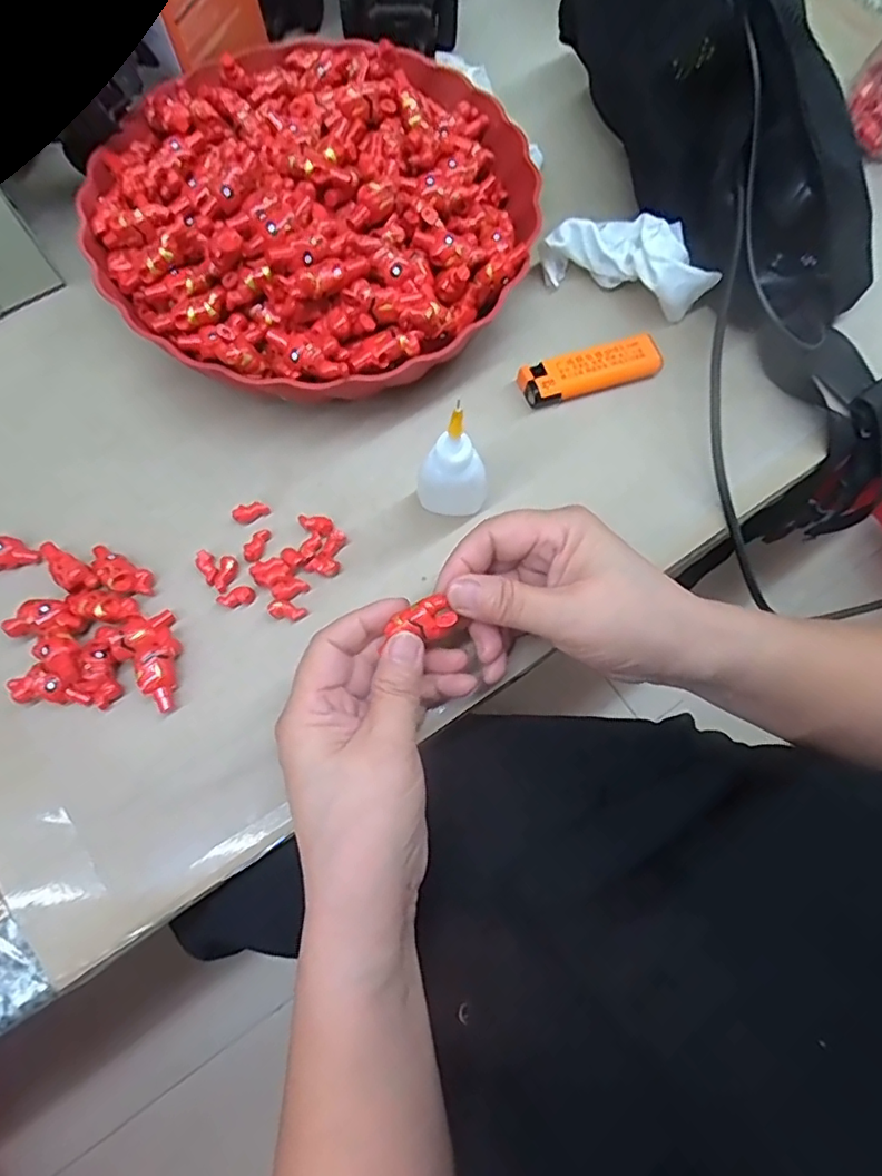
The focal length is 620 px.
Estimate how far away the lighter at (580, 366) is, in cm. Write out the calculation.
Endpoints: (519, 389), (660, 351)
Physical size ≈ 8.2 cm
Size in the image = sqrt((660 - 519)^2 + (389 - 351)^2) = 146 px
Distance from the camera = focal length * physical size / size in the image = 620 * 8.2 / 146 = 34.8 cm
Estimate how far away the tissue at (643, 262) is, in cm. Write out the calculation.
Endpoints: (547, 235), (716, 285)
Physical size ≈ 10.2 cm
Size in the image = sqrt((716 - 547)^2 + (285 - 235)^2) = 176 px
Distance from the camera = focal length * physical size / size in the image = 620 * 10.2 / 176 = 35.9 cm
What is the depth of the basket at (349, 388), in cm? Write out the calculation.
Endpoints: (76, 213), (541, 213)
Physical size ≈ 25.5 cm
Size in the image = 541 - 76 = 465 px
Distance from the camera = focal length * physical size / size in the image = 620 * 25.5 / 465 = 34.0 cm
